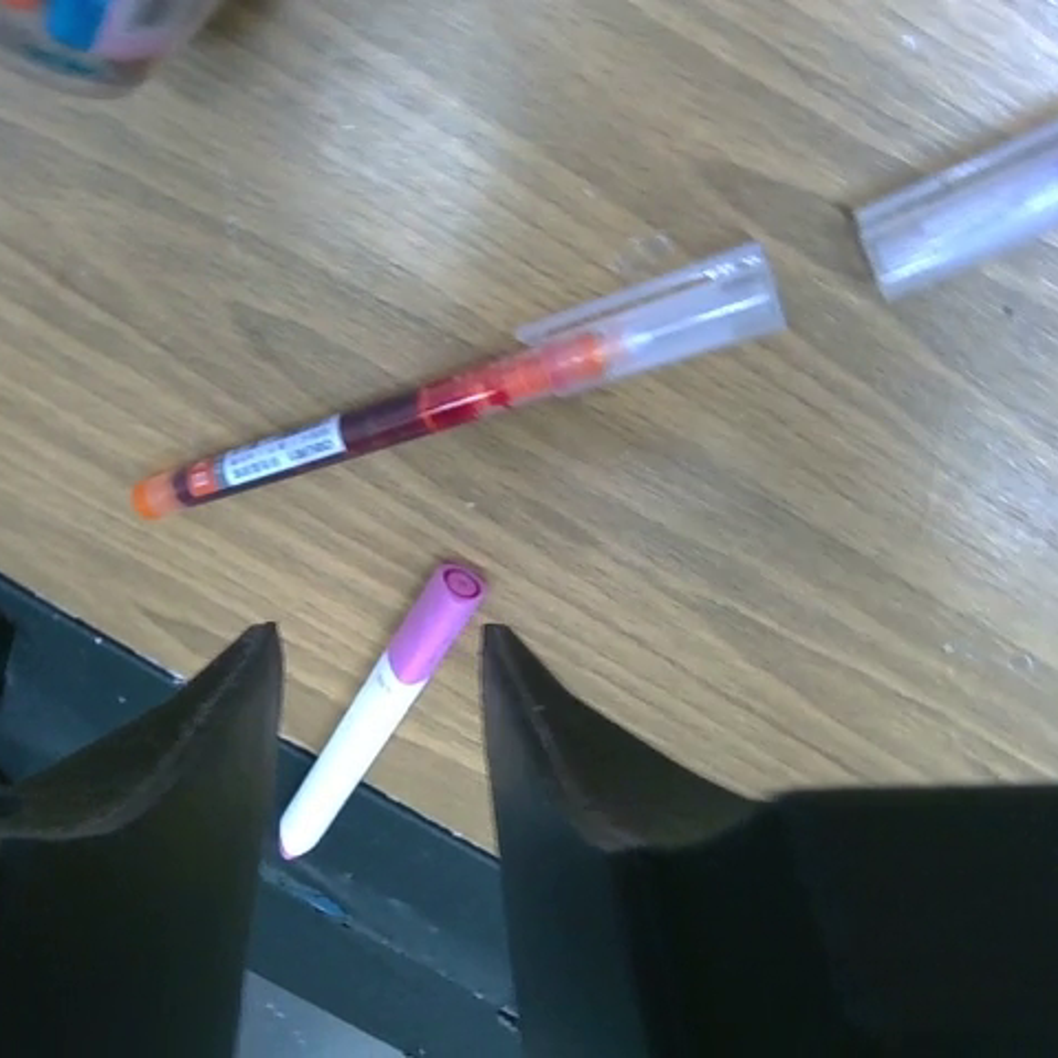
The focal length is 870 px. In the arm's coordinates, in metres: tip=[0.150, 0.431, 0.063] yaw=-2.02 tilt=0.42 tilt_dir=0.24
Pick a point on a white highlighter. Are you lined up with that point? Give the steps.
White highlighter: pixel (455, 594)
Spot straight below the gripper: (445, 510)
Error right in the picture ≈ 0.004 m
Error up in the picture ≈ -0.016 m
Picture right, in the arm's axes = (cos(yaw), sin(yaw)) = (cos(-2.02), sin(-2.02)) = (-0.434, -0.901)
Picture up, in the arm's axes = (-sin(yaw), cos(yaw)) = (0.901, -0.434)
Move = error right * picture right + error up * picture up = 0.004 * (-0.434, -0.901) + (-0.016) * (0.901, -0.434) = (-0.016, 0.003) m
New position = tip + move = (0.150, 0.431) + (-0.016, 0.003) = (0.134, 0.434) m
Distance to move = sqrt((-0.016)^2 + 0.003^2) = 0.016 m
Lined up (within 0.02 m)? 0.016 < 0.02, so yes
